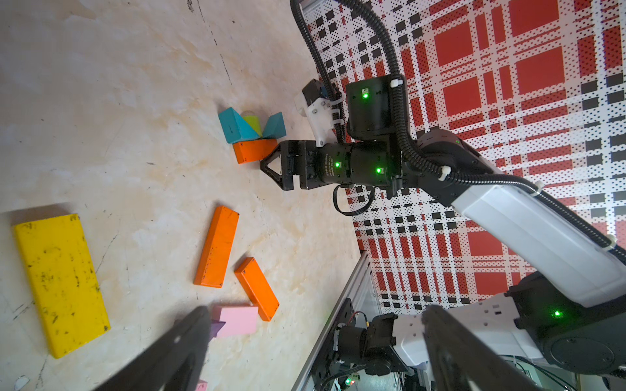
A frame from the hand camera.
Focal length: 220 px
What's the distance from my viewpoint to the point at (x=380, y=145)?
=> Approximately 26.8 cm.
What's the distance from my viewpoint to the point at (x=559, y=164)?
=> Approximately 47.3 cm.
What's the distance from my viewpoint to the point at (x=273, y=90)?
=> Approximately 42.3 cm.
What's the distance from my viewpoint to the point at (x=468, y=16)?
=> Approximately 48.3 cm.
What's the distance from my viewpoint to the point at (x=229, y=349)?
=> Approximately 26.9 cm.
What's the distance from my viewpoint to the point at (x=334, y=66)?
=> Approximately 63.5 cm.
